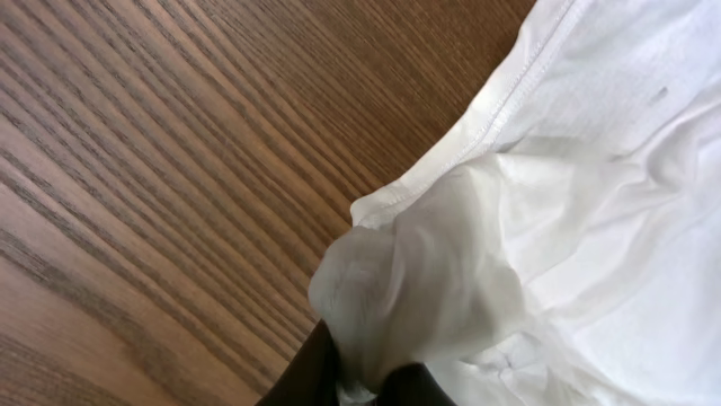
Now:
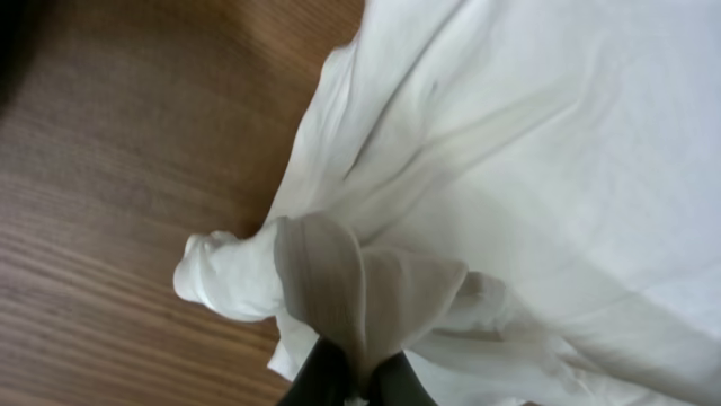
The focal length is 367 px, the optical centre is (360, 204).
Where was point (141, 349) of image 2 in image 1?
[192, 141]
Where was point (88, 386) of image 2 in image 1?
[110, 165]
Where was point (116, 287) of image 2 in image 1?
[198, 43]
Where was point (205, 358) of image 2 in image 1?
[261, 186]
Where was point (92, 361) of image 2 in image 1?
[130, 132]
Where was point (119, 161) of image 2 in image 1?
out of view
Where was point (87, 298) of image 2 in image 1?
[158, 43]
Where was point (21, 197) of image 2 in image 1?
out of view
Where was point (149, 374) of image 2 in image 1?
[187, 181]
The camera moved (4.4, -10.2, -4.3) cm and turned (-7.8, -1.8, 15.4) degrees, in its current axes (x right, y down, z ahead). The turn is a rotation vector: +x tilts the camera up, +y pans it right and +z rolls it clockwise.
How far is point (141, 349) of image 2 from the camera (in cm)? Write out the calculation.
Same point in image 1: (192, 141)
Lens distortion: small
Corrected for the turn = (192, 141) rotated by (7.8, 1.8, -15.4) degrees = (184, 137)
Shift in y = 137 - 349 = -212 px
Pixels from centre = 137 - 204 = -67 px
Depth = (focal length * move down - pixels from centre * move ahead) / shift = (367 * (-10.2) - (-67) * (-4.3)) / (-212) = (-3743.4 - 288.1) / (-212) = -4031.5 / (-212) = 19.0 cm
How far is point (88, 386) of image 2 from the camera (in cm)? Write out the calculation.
Same point in image 1: (110, 165)
Lens distortion: small
Corrected for the turn = (110, 165) rotated by (7.8, 1.8, -15.4) degrees = (116, 182)
Shift in y = 182 - 386 = -204 px
Pixels from centre = 182 - 204 = -22 px
Depth = (focal length * move down - pixels from centre * move ahead) / shift = (367 * (-10.2) - (-22) * (-4.3)) / (-204) = (-3743.4 - 94.6) / (-204) = -3838 / (-204) = 18.8 cm
